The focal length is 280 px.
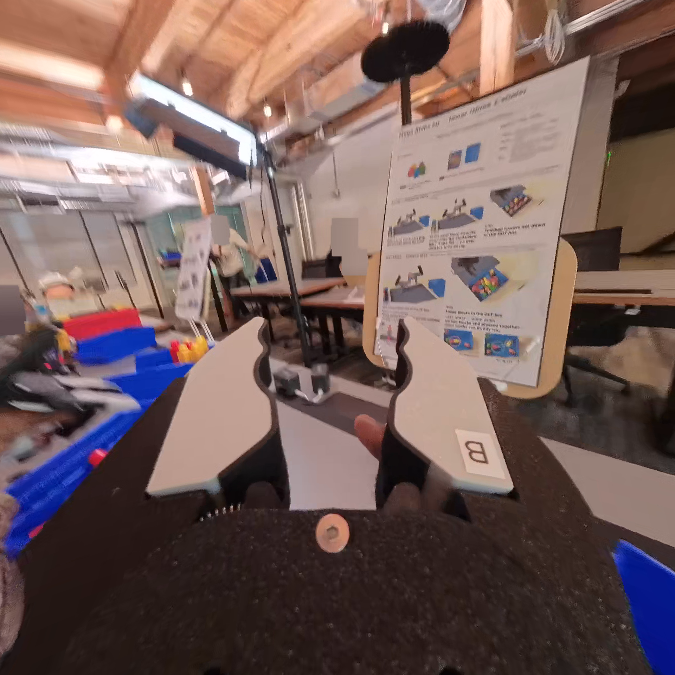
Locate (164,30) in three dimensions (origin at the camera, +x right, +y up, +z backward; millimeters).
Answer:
(-1534, 2716, -2504)

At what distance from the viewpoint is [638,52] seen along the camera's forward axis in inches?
169.94

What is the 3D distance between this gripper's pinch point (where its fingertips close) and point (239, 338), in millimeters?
52

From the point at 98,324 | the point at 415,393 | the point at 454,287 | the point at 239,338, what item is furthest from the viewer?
the point at 98,324

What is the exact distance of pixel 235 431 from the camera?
0.073 m

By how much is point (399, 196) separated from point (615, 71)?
7091 mm

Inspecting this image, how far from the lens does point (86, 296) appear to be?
7.765ft

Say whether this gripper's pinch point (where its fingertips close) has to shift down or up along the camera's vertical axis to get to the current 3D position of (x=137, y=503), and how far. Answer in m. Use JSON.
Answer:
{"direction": "down", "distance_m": 0.042}

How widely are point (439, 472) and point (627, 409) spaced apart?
91.38 inches

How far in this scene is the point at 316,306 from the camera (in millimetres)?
2397

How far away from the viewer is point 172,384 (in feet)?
0.284

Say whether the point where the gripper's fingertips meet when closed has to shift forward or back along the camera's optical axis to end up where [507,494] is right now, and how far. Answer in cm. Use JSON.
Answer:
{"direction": "back", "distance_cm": 8.4}

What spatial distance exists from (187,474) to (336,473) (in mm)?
502

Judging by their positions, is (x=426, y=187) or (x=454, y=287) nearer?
(x=454, y=287)

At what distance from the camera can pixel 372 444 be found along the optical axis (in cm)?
36.1

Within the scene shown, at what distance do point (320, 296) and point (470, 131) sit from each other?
218.9 centimetres

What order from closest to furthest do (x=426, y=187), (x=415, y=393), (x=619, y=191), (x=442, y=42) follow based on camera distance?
(x=415, y=393)
(x=426, y=187)
(x=442, y=42)
(x=619, y=191)

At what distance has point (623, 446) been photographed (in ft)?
4.548

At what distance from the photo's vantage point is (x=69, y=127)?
3429 millimetres

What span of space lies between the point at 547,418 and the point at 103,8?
5.029m

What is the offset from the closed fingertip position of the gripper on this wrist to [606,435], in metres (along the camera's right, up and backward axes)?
(1.395, -0.516, -1.323)

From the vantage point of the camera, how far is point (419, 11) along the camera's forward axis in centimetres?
277.4

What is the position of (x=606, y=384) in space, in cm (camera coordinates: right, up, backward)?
(181.2, -31.3, -190.5)

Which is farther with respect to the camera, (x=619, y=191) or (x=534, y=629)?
(x=619, y=191)

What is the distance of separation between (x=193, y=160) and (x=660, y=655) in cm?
581.2

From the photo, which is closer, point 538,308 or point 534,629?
point 534,629

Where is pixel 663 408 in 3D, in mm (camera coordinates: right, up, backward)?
(1686, -366, -1465)
